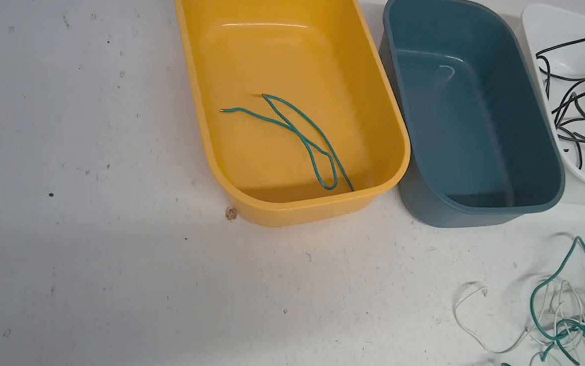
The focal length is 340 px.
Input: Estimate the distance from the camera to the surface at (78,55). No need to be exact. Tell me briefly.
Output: The depth of the surface at (78,55) is 38 centimeters.
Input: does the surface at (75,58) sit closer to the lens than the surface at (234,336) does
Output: No
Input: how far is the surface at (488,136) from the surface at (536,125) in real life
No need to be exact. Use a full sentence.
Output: The estimated distance from the surface at (488,136) to the surface at (536,125) is 6 centimeters.
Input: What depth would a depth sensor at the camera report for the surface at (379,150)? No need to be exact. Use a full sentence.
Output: The camera is separated from the surface at (379,150) by 33 centimeters.
